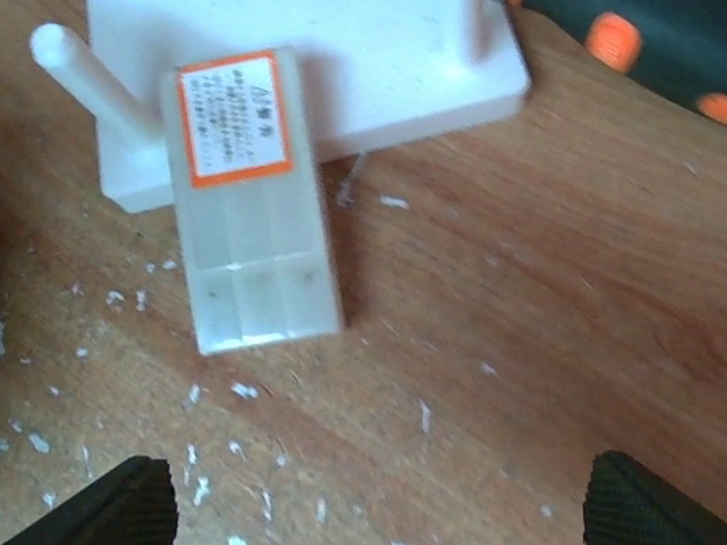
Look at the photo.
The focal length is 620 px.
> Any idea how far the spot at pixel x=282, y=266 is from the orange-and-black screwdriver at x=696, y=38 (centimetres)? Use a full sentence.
A straight line from the spot at pixel x=282, y=266 to the orange-and-black screwdriver at x=696, y=38 would be 15cm long.
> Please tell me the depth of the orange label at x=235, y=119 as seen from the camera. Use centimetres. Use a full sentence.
The orange label at x=235, y=119 has a depth from the camera of 20cm.
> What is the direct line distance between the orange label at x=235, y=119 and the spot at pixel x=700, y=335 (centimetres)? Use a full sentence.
The segment joining the orange label at x=235, y=119 and the spot at pixel x=700, y=335 has a length of 17cm.
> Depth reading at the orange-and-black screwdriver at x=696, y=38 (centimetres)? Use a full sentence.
Measured from the camera, the orange-and-black screwdriver at x=696, y=38 is 19cm away.
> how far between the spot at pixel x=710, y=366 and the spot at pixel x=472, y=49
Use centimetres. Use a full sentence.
The distance from the spot at pixel x=710, y=366 to the spot at pixel x=472, y=49 is 13cm.
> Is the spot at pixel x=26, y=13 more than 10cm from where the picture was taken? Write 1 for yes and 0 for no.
1
